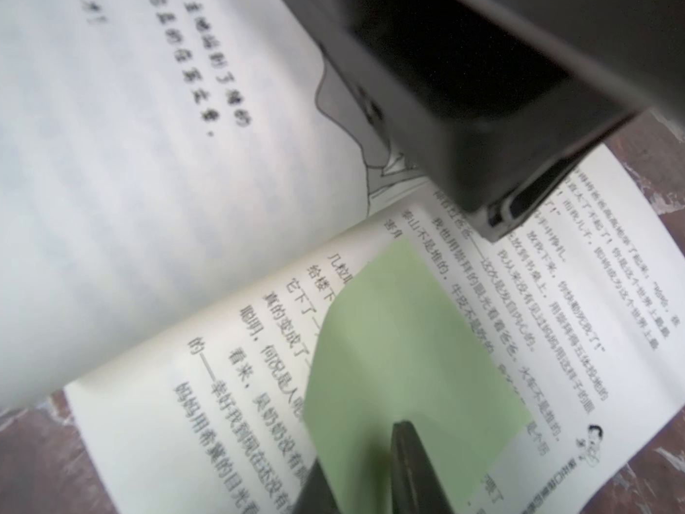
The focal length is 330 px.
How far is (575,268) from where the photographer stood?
0.417ft

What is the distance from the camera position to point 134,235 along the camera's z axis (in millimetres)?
73

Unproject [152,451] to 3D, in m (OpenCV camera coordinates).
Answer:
(-0.053, 0.051, 0.100)

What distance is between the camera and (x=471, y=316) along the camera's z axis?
118 mm

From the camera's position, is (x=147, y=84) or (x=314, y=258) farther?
(x=314, y=258)

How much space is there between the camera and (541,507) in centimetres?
11.2

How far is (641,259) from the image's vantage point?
5.14 inches

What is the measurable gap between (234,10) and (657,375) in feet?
0.629

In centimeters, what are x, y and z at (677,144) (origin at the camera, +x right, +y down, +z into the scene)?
(21.1, -6.6, 18.7)

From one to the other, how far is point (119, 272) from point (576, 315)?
0.151m

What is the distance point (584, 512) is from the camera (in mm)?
130

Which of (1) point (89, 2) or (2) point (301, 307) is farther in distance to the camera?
(2) point (301, 307)

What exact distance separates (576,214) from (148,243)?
15.0 cm

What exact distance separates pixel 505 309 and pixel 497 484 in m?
0.056

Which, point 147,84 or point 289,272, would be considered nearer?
point 147,84

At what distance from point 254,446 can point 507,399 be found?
86 mm

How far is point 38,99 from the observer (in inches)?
2.63

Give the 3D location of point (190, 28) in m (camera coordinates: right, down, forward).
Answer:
(-0.032, -0.046, 0.073)

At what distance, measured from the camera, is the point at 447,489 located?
0.068 meters

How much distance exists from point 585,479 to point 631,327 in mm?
59

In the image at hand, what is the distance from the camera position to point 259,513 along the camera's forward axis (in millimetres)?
100
